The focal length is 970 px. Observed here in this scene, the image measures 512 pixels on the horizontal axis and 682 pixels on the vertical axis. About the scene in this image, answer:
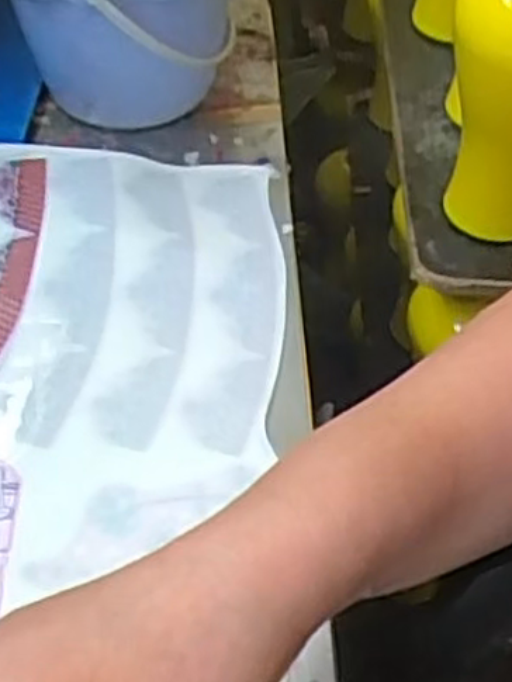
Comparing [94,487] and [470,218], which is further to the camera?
[470,218]

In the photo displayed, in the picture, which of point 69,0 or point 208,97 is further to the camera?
point 208,97

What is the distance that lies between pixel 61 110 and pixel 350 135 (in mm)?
710

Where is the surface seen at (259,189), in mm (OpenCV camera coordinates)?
(2, -88, 599)

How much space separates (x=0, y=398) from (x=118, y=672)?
0.853ft

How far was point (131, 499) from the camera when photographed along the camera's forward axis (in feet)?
1.409

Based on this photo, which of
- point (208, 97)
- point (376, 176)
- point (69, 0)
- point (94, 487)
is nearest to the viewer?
point (94, 487)

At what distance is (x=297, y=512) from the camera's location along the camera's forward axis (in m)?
0.266

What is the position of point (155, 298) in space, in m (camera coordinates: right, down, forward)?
(-0.054, -0.021, 0.526)

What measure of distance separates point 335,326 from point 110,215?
77.0 centimetres

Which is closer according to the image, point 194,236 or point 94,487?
point 94,487

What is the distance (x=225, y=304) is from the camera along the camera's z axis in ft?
1.717

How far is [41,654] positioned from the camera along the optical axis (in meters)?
0.240

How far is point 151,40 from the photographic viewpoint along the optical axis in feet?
1.866

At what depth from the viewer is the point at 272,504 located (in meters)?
0.270

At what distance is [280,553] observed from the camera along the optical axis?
25.5cm

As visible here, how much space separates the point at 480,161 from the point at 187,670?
0.486 meters

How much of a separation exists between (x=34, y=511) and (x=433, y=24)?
63.7cm

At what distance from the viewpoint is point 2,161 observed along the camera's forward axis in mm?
587

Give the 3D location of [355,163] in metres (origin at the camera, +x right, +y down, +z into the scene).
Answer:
(0.129, -0.226, 1.318)

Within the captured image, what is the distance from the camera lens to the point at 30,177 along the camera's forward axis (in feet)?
1.903

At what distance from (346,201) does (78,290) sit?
0.839 m

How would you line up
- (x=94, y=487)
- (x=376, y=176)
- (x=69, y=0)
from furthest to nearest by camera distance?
(x=376, y=176) → (x=69, y=0) → (x=94, y=487)
